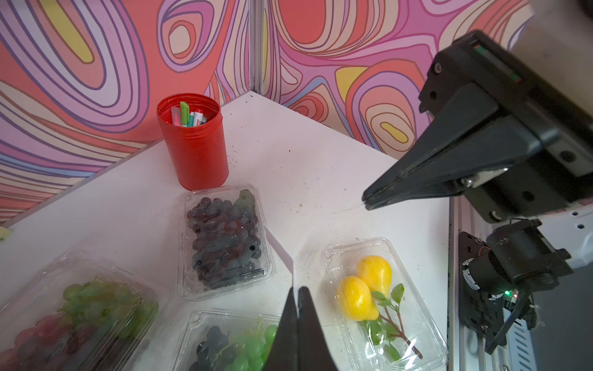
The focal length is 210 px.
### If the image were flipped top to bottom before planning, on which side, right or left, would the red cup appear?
left

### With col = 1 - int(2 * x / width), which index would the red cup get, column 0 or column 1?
column 1

